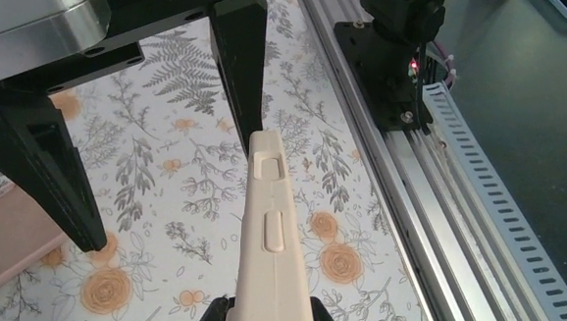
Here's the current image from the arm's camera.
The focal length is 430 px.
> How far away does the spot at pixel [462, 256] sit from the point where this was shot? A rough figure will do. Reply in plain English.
41 cm, roughly.
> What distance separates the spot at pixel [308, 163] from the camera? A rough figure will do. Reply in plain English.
45 cm.
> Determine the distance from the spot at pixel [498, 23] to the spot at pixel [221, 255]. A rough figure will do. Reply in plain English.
Roughly 60 cm in a straight line.
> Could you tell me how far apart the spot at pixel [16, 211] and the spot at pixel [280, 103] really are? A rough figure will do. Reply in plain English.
My estimate is 30 cm.
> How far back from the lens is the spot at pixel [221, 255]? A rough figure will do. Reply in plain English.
Depth: 37 cm.
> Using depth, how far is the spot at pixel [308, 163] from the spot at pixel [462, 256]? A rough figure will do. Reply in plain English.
About 17 cm.
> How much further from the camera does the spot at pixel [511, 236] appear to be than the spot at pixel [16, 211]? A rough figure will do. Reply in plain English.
Around 8 cm, I think.
